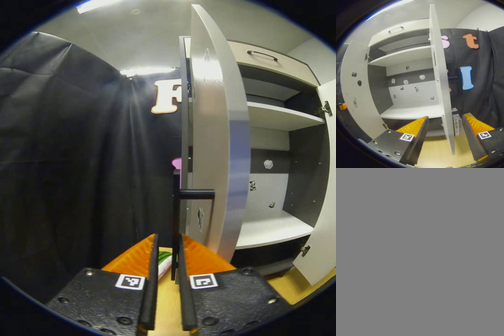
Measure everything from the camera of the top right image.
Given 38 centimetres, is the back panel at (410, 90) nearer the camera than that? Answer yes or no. no
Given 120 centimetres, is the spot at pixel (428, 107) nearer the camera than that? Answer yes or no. yes
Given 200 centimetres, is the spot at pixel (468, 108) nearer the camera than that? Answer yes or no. yes
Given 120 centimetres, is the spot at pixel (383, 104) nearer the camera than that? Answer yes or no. yes
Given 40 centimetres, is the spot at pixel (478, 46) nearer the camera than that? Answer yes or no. no
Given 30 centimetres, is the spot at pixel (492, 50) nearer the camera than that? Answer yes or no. no
